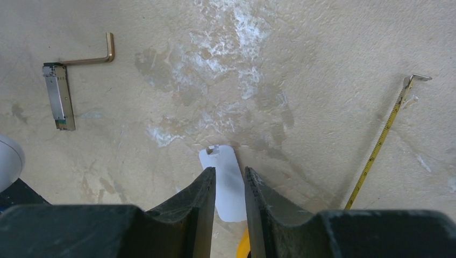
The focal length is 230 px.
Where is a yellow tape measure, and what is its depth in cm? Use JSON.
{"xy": [421, 78], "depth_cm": 12.4}
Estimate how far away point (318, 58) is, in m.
0.141
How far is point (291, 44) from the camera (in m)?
0.144
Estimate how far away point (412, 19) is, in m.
0.124
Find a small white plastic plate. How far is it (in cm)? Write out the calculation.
Location: (217, 157)
Edges: (213, 145), (238, 221)
Size in the image = √((238 − 213)² + (221 − 145)²) = 80 px
True size ≈ 6.1 cm
Depth = focal length × true size ÷ size in the image = 230 × 6.1 ÷ 80 = 17.5 cm
